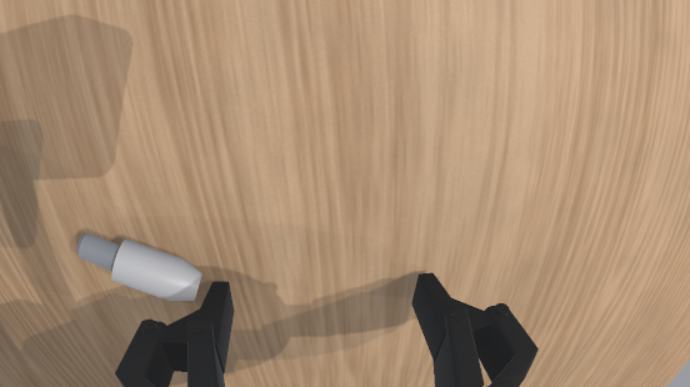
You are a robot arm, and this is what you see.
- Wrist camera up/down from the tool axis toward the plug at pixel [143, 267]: up
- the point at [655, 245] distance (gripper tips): 18.6 cm
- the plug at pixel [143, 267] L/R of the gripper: left
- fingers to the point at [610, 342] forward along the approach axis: 0.7 cm
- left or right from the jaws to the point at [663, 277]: right
